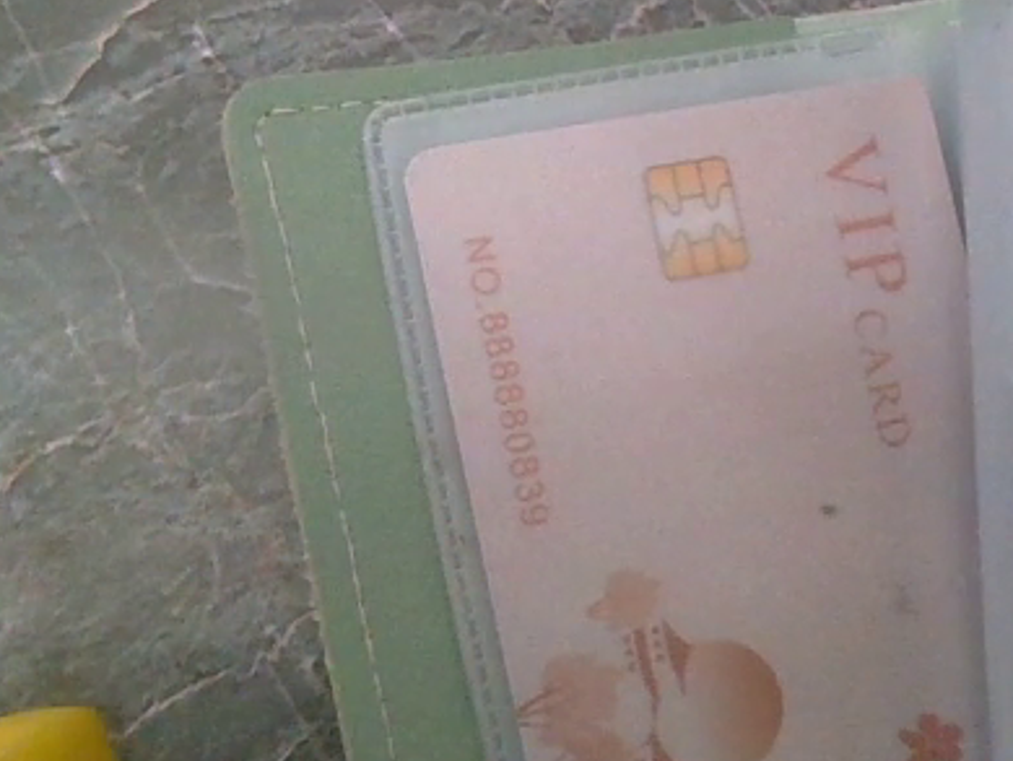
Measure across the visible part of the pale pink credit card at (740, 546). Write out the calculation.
Physical size ≈ 4.8 cm
Edge pixels: (490, 587), (970, 510)
Size in pixels = √((970 - 490)² + (587 - 510)²) = 486 px
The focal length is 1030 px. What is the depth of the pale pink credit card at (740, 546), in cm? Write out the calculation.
Depth = focal length × physical size / size in pixels = 1030 × 4.8 / 486 = 10.2 cm
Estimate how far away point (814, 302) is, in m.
0.101
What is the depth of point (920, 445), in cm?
10.2
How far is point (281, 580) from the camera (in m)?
0.100
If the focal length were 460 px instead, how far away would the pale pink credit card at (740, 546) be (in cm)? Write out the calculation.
Depth = focal length × physical size / size in pixels = 460 × 4.8 / 486 = 4.5 cm
